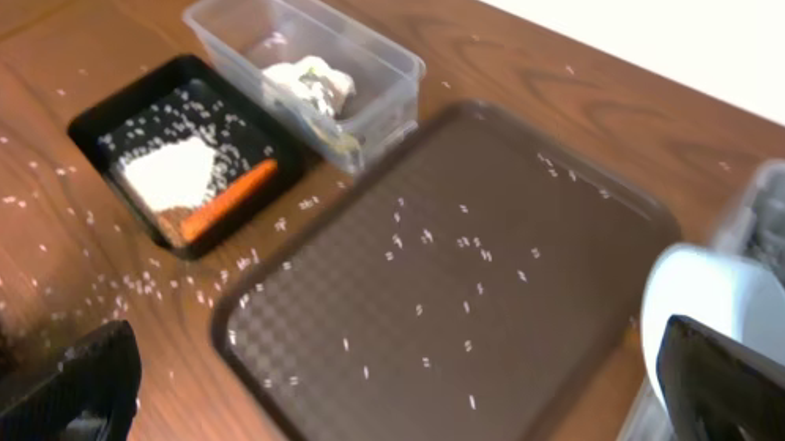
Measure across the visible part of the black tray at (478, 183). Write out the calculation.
Real span ≈ 30.3 cm
Opposite edges: (357, 186), (560, 419)
Apparent span = √((560 − 357)² + (419 − 186)²) = 309 px
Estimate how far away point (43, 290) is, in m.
0.535
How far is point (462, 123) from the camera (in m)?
0.626
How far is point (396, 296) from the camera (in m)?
0.498
